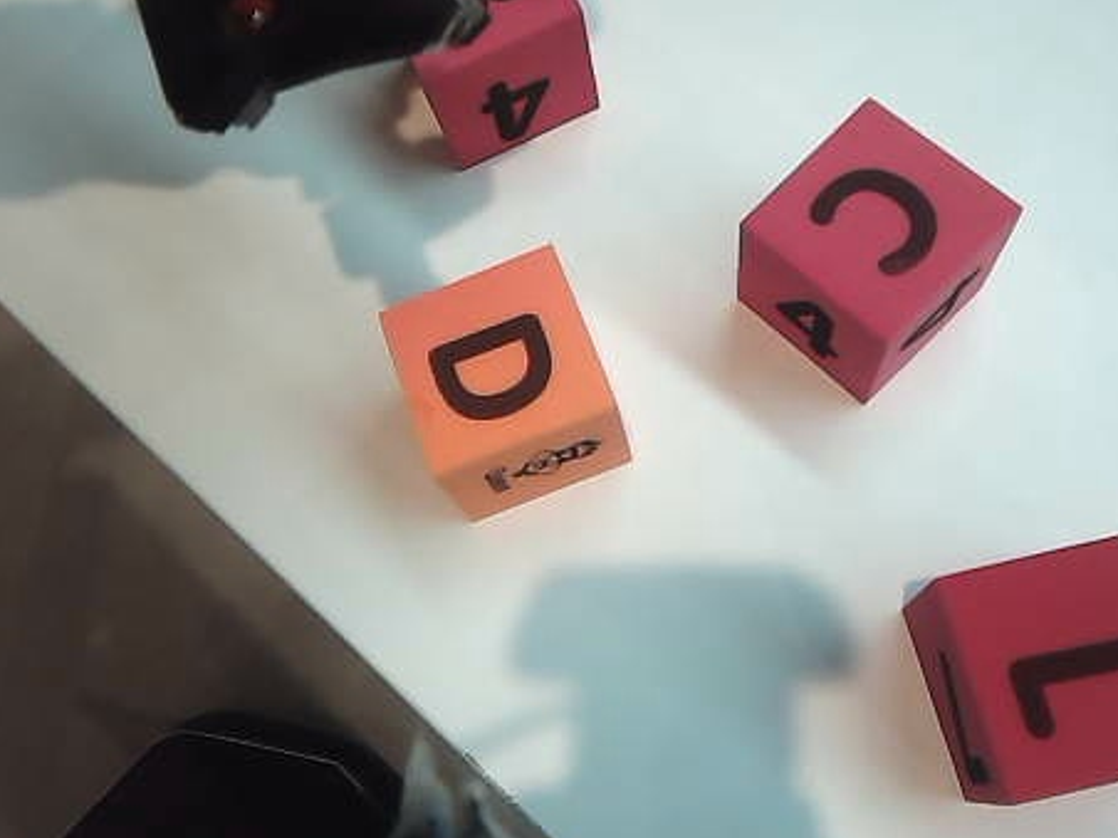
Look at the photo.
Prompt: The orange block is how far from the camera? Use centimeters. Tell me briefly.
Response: The depth is 29.3 centimeters.

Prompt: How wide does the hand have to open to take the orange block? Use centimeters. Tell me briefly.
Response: The orange block: about 4.9 centimeters.

